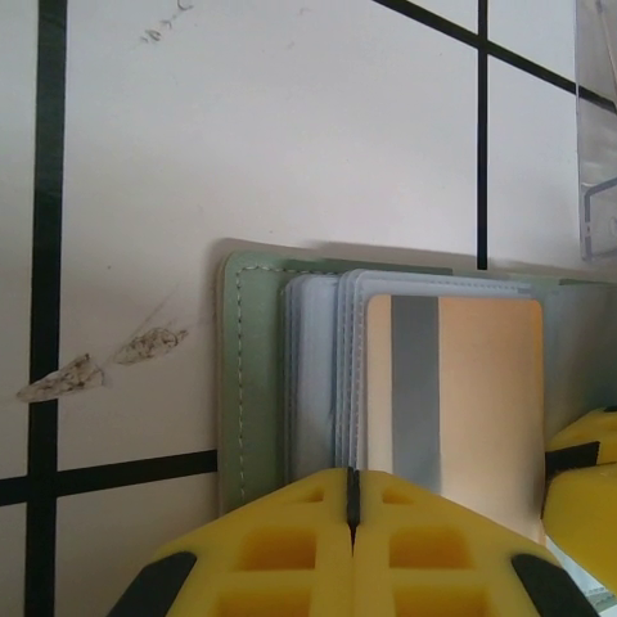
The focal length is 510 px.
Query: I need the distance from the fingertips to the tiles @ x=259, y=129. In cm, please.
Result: roughly 7.2cm
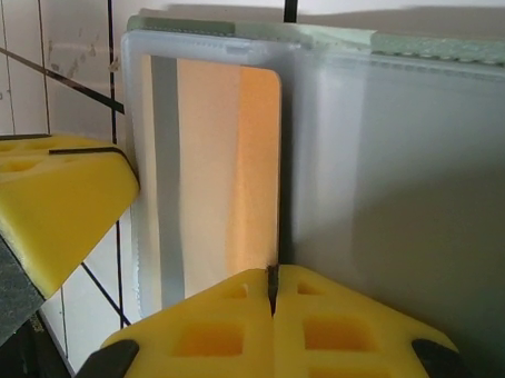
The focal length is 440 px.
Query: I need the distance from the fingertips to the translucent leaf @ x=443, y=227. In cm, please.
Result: roughly 4.2cm
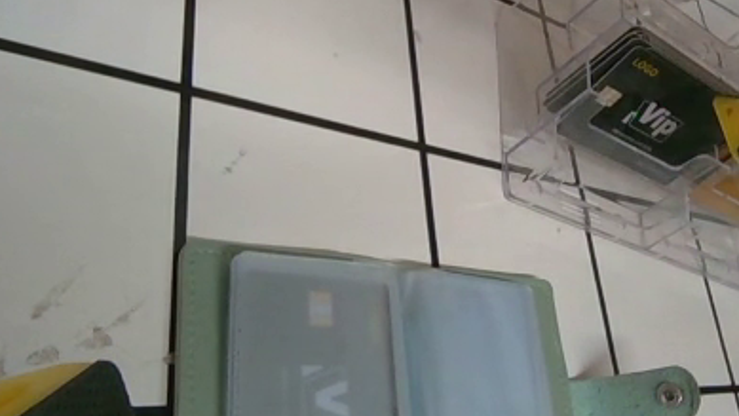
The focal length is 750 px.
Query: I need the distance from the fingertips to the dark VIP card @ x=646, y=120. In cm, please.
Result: roughly 26.4cm
